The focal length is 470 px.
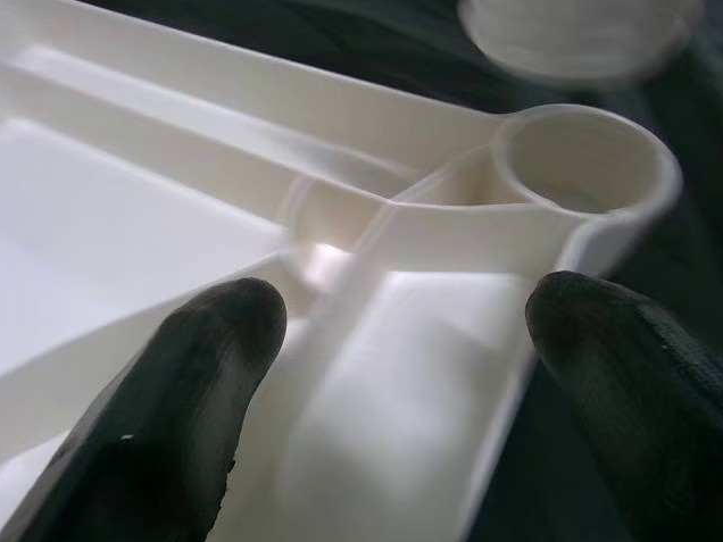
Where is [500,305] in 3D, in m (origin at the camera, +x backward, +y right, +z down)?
(-0.136, 0.041, 0.010)

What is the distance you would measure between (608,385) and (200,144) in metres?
0.155

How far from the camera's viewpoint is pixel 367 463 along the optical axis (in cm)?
11.3

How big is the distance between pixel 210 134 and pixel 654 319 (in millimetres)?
166

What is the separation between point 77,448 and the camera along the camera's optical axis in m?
0.056

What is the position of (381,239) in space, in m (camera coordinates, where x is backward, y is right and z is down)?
(-0.141, 0.006, -0.010)

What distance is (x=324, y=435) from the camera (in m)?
0.118

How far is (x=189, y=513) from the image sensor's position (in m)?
0.062

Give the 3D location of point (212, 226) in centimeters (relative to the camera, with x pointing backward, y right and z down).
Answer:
(-16.6, -5.3, -1.6)

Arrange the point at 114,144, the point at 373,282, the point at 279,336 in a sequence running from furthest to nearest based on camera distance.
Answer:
the point at 114,144 > the point at 373,282 > the point at 279,336

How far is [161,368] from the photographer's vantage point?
0.208ft

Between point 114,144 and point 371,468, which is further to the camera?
point 114,144

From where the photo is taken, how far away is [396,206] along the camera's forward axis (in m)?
0.137

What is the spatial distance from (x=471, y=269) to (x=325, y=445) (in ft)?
0.220

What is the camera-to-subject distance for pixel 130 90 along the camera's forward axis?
0.207 meters

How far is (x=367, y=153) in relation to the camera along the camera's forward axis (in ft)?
0.588

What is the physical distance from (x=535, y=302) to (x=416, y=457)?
0.153 ft

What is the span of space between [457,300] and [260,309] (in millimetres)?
70

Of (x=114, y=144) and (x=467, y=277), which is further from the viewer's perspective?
(x=114, y=144)

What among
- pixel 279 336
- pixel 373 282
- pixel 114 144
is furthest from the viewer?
pixel 114 144

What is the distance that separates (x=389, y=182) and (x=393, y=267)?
0.039 metres

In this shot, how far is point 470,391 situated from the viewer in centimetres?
12.0
